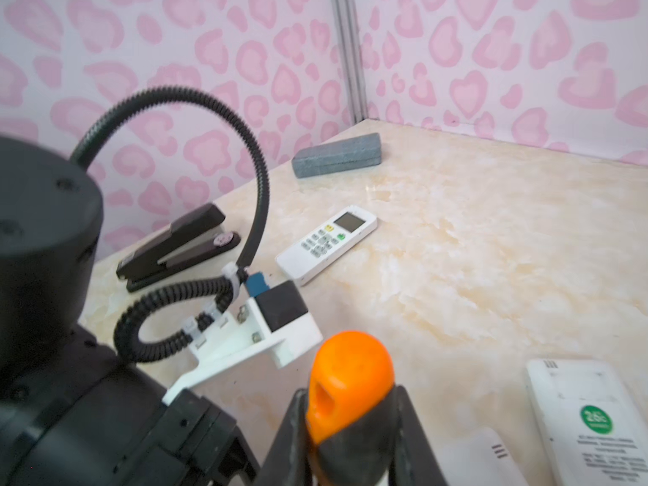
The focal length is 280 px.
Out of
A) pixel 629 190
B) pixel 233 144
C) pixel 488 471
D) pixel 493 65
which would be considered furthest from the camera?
pixel 233 144

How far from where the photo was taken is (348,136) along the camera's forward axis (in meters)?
0.626

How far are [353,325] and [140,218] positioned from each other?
490mm

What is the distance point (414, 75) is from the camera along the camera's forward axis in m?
0.572

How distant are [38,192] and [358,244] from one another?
0.937ft

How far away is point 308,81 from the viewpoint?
0.652 metres

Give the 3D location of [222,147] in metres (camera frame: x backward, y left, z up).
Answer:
(-0.603, 0.206, 0.183)

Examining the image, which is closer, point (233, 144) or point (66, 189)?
point (66, 189)

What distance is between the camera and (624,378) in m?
0.179

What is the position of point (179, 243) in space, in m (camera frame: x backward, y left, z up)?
(-0.390, 0.188, -0.001)

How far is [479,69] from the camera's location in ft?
1.528

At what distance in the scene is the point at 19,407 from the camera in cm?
12.1

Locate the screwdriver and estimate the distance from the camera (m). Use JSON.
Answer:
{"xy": [351, 366], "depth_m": 0.070}

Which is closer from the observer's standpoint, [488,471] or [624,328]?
[488,471]

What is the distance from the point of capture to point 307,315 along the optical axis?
0.193 metres

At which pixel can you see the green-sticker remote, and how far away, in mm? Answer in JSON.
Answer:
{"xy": [592, 427], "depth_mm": 154}

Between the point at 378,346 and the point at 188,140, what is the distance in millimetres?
596

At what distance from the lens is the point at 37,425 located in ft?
0.394

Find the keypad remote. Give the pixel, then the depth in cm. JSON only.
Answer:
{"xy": [326, 243], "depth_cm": 34.4}

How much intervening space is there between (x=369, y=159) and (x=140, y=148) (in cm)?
40.3
